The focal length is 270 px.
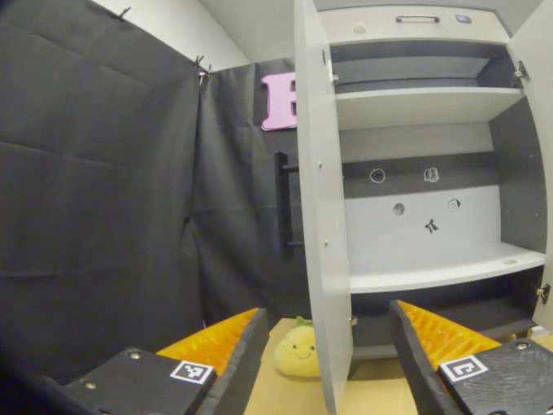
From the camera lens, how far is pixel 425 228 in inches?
12.73

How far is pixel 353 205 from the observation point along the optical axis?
358 millimetres

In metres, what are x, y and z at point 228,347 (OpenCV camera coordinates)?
(-0.024, 0.071, 0.100)

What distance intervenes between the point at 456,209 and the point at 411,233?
3.09 inches

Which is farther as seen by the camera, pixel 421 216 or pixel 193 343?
pixel 421 216

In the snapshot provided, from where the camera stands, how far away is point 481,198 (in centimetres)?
29.1

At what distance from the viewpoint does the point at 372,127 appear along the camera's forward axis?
1.115ft

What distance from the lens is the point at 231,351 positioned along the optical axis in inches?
3.80

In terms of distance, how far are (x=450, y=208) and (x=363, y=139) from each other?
0.564 feet

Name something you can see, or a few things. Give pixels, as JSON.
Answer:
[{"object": "cabinet", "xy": [420, 29]}]

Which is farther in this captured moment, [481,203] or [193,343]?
[481,203]

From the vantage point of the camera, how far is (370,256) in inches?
13.91

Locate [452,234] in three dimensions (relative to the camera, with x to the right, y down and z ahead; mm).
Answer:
(247, 52, 309)

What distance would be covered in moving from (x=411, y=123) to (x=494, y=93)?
0.444 ft

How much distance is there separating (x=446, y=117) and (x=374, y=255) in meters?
0.246

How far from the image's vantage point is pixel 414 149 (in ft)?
1.054

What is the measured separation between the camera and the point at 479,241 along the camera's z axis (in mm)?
294
